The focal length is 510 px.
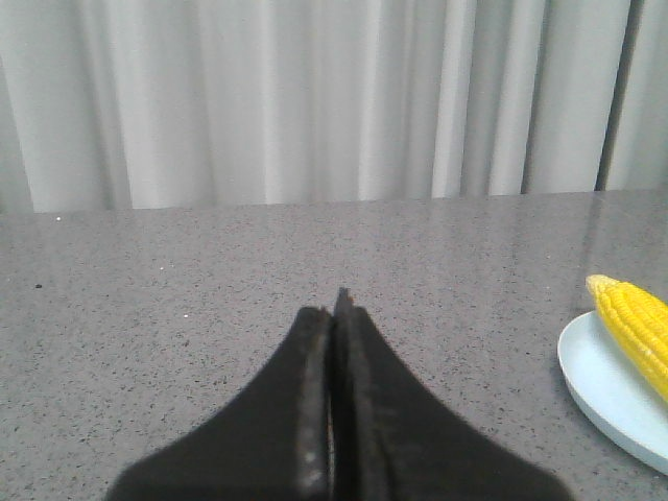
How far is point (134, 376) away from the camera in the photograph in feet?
1.247

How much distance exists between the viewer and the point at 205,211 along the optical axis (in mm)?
690

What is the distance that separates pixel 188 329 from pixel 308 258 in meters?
0.164

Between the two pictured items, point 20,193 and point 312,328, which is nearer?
point 312,328

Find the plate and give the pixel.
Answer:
(606, 385)

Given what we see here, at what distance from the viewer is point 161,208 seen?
0.701 meters

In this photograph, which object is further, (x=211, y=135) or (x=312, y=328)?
(x=211, y=135)

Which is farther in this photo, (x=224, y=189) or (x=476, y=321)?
(x=224, y=189)

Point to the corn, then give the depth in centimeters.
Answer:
(637, 318), 37.2 centimeters

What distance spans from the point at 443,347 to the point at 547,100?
1.538 ft

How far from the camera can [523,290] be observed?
492 mm

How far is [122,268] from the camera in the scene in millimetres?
538

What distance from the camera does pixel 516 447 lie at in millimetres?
317

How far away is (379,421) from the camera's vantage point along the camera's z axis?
7.3cm

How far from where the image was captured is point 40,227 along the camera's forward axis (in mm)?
642

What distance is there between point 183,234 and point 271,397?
0.569 m

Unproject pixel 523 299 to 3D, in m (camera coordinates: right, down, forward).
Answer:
(0.175, 0.067, 0.477)

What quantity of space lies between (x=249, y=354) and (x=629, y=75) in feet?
2.111

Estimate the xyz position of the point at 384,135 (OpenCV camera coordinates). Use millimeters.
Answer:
(68, -126, 702)
